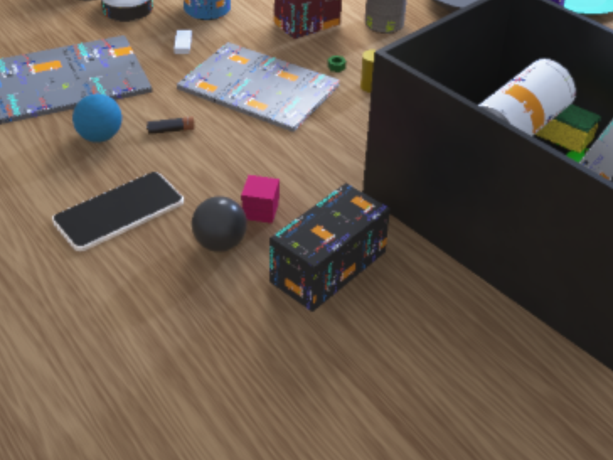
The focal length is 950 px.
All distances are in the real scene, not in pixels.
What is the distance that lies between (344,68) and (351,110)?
10.6 cm

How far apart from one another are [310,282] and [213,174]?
27.2 centimetres

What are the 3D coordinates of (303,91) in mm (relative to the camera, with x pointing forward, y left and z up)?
(1395, 4, 203)

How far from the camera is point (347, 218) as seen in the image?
1.103 metres

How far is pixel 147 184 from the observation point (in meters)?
1.233

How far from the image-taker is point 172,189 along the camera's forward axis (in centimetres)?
122.8

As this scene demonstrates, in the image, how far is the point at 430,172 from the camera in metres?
1.121

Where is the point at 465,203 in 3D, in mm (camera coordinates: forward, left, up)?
(1099, -182, 31)

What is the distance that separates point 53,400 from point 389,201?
0.470 m

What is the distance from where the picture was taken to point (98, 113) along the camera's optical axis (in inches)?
49.63

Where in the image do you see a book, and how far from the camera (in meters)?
[61,78], 1.402 meters

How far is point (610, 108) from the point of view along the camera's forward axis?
1197 millimetres

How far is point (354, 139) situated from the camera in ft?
4.366

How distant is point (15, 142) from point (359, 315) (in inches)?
21.65

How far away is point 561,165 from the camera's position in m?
0.962
